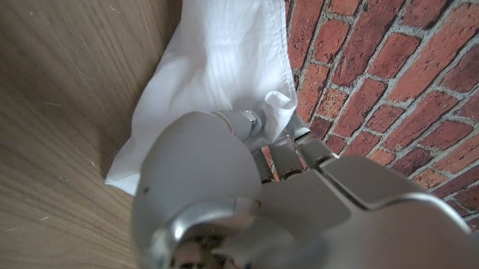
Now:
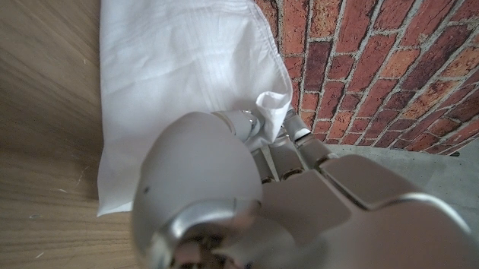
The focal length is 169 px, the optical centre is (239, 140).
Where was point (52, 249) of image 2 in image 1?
[55, 216]
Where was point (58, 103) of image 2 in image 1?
[128, 92]
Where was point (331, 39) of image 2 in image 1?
[330, 122]
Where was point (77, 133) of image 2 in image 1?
[127, 119]
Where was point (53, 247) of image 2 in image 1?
[58, 215]
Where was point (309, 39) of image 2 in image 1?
[313, 115]
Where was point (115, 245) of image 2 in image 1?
[99, 236]
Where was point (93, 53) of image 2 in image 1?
hidden
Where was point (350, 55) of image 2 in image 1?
[342, 140]
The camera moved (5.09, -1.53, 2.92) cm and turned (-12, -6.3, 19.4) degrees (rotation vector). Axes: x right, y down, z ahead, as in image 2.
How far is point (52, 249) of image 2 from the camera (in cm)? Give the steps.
Same point in image 1: (55, 216)
Lens distortion: small, but non-square pixels can throw off triangulation
Estimated depth ≈ 16.1 cm
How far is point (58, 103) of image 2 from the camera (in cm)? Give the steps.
Same point in image 1: (128, 92)
Lens distortion: small
Corrected for the turn = (128, 92) rotated by (12, 6.3, -19.4) degrees = (132, 94)
Parallax in x = 132 - 58 = 74 px
Pixels from centre = 132 - 239 = -107 px
Depth = (focal length * move right - pixels from centre * move ahead) / parallax = (169 * 5.09 - (-107) * 2.92) / 74 = (860.21 - (-312.44)) / 74 = 1172.65 / 74 = 15.8 cm
